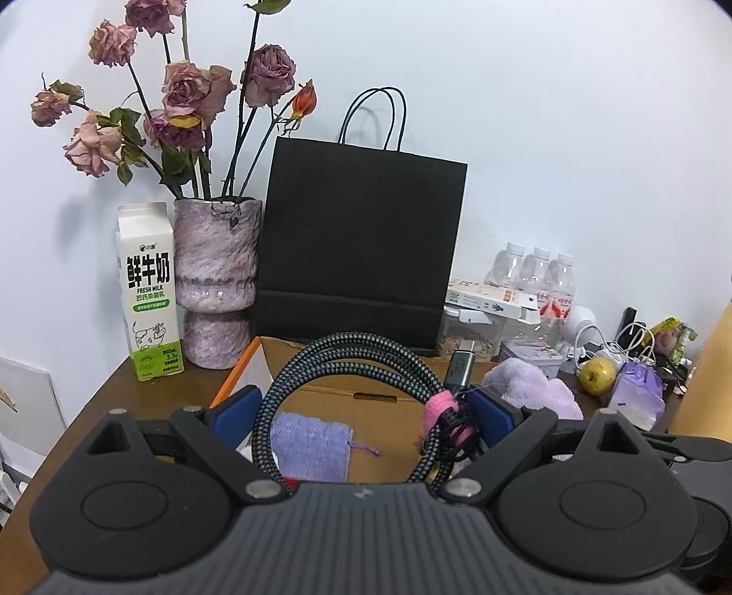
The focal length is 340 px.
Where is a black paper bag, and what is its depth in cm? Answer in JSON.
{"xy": [362, 238], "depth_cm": 42.8}
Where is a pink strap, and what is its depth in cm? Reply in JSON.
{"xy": [438, 408], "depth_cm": 12.8}
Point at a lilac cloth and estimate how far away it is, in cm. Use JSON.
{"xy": [311, 446], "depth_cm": 33.2}
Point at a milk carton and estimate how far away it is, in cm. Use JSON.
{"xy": [149, 293], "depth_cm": 36.8}
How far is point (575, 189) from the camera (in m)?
0.55
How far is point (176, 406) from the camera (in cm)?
36.0
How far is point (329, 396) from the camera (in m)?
0.44
